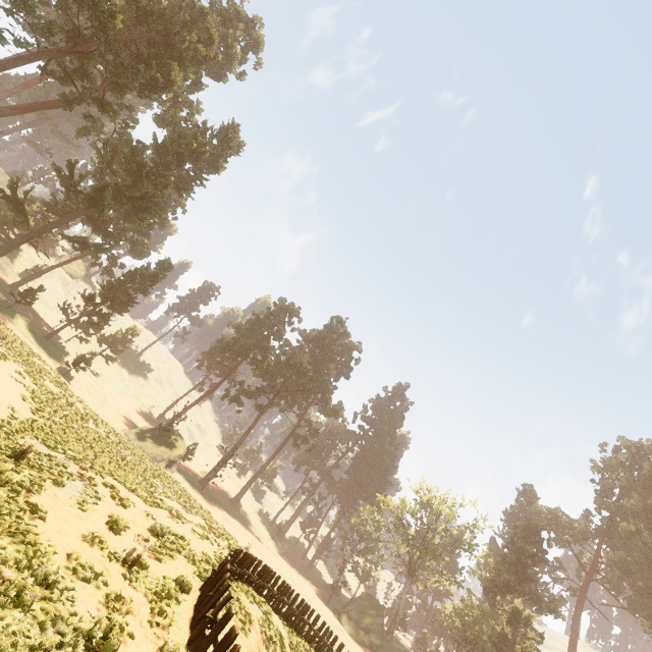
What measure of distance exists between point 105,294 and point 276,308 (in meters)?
24.3

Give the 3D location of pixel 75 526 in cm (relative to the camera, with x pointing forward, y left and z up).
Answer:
(928, 712, -570)

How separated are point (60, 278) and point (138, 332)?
77.8 ft

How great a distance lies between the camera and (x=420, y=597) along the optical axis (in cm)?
7219

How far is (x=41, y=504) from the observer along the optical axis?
8.99 m

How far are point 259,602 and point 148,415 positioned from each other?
50955 millimetres

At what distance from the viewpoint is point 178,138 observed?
37750mm

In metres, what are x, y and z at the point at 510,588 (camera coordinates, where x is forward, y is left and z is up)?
(41.66, -23.63, -33.52)

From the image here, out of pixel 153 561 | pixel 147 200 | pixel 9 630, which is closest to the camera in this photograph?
pixel 9 630

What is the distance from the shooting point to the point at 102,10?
23812 millimetres

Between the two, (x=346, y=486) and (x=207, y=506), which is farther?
(x=346, y=486)

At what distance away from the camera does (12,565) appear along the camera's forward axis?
647 centimetres

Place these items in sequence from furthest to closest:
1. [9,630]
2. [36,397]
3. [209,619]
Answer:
[36,397], [209,619], [9,630]

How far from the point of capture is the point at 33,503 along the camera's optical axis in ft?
29.1

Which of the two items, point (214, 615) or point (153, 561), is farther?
point (153, 561)

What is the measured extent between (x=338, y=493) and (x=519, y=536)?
3568 cm

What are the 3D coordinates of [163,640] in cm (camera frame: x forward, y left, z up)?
(771, 384, -743)

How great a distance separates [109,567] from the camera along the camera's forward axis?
338 inches

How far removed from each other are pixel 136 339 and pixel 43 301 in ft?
98.7

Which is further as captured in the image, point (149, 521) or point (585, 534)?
point (585, 534)

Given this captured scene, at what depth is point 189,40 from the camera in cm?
3134

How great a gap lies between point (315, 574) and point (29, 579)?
219 feet

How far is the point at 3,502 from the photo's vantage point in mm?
7980
